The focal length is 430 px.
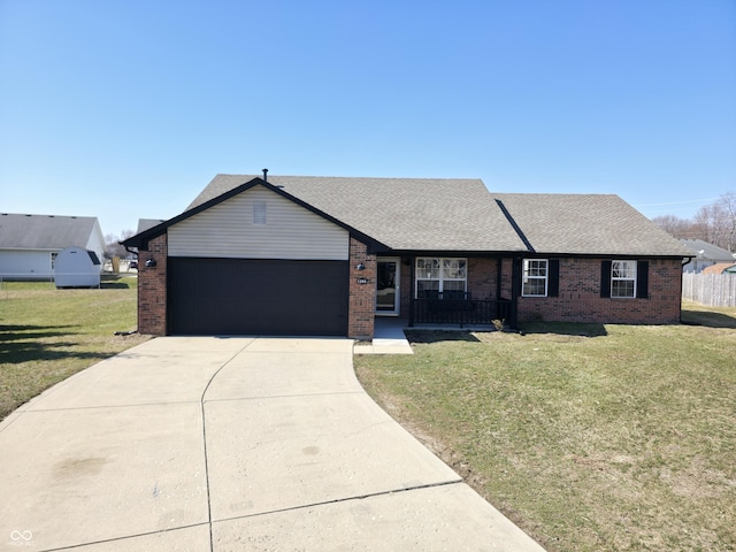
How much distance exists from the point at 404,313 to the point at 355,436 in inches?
388

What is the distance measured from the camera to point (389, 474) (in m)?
4.27

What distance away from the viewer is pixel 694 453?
4938 mm

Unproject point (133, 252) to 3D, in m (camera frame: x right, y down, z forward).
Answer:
(-6.45, -0.65, 11.97)

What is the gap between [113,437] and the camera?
5055 millimetres

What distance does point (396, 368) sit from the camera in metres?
8.48

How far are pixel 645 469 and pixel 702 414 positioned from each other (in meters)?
2.41

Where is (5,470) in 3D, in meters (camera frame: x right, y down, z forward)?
(-3.51, 1.89, 4.21)

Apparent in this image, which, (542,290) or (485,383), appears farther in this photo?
(542,290)

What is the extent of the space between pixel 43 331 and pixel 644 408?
1438cm

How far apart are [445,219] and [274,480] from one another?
1244 cm

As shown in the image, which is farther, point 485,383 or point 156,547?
point 485,383

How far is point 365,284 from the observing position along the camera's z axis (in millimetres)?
11617

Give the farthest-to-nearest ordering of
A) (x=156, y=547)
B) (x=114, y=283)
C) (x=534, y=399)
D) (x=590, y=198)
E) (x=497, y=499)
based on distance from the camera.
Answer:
(x=114, y=283), (x=590, y=198), (x=534, y=399), (x=497, y=499), (x=156, y=547)

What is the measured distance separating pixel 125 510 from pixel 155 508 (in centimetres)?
24

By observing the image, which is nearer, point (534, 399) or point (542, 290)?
point (534, 399)

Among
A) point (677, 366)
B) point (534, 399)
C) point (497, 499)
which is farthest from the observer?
point (677, 366)

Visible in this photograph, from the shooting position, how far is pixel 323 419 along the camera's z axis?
5746 mm

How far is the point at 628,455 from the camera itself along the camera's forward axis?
16.0 ft

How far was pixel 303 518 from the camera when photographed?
139 inches

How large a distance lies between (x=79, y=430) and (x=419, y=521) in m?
4.24

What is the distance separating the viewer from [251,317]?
11719mm

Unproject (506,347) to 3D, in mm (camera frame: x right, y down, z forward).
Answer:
(3359, 1742, 10531)
